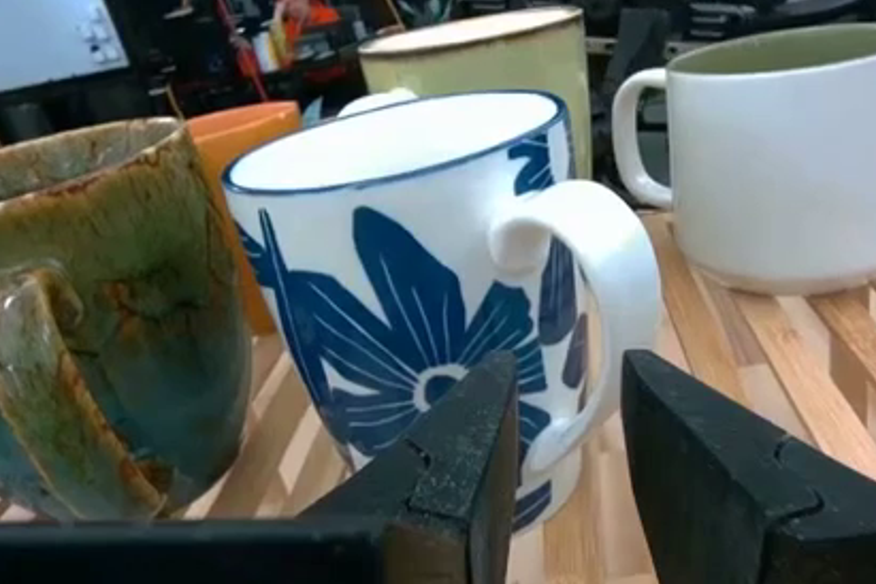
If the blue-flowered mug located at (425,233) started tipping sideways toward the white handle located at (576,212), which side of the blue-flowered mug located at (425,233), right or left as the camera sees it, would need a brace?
Right.
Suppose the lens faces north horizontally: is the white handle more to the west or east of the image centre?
East.
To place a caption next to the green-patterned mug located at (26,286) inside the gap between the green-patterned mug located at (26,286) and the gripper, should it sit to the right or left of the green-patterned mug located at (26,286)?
Right.
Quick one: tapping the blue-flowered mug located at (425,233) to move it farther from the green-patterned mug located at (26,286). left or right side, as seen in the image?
Left.
